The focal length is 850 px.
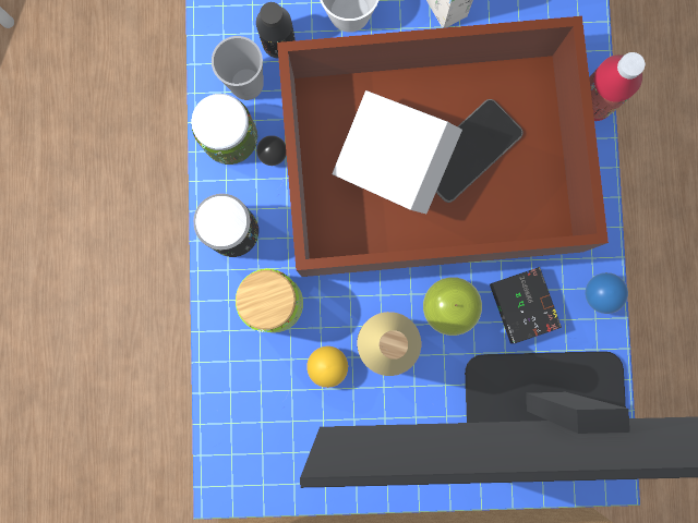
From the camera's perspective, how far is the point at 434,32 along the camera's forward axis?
1104mm

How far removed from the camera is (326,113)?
1.215m

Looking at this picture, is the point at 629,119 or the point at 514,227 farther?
the point at 629,119

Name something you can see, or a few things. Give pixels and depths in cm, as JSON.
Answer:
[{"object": "jar", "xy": [224, 129], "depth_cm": 111.9}, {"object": "monitor", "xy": [516, 447], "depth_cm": 81.7}, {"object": "ball", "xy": [606, 293], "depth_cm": 113.6}, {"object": "phone", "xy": [478, 147], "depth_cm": 120.0}]

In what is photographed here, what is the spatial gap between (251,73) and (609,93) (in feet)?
1.629

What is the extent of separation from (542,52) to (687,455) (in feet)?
2.170

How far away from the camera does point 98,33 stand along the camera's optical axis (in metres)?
1.911

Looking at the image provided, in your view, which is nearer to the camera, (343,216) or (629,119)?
(343,216)

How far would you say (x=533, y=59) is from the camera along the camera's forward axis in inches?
48.01

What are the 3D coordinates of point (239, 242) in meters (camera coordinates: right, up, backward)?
(-0.142, 0.025, -1.094)

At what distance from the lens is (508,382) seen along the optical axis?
117.2 cm

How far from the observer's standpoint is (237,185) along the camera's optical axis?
120.9 cm

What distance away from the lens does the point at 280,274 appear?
109.5 cm

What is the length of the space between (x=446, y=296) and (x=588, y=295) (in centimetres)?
20.1

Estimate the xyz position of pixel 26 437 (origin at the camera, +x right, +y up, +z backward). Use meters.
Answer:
(-0.699, -0.382, -1.833)

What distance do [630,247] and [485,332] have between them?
80.7 centimetres

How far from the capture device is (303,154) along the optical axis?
3.968 feet
